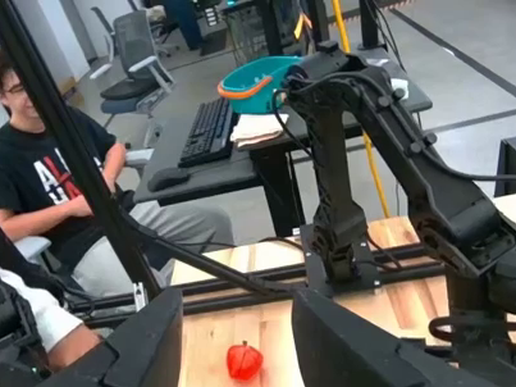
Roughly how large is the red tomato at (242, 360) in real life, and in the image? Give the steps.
True size ~ 5.5 cm
Endpoints: (232, 375), (252, 347)
Apparent size = sqrt((252 - 232)**2 + (375 - 347)**2) = 34 px
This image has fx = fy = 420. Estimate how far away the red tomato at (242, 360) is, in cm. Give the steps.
Depth = focal length * true size / apparent size = 420 * 5.5 / 34 = 67.9 cm
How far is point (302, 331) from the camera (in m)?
0.098
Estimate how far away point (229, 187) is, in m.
1.121
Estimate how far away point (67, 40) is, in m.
4.502
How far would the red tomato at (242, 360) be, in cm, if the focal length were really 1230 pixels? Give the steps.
Depth = focal length * true size / apparent size = 1230 * 5.5 / 34 = 199.0 cm
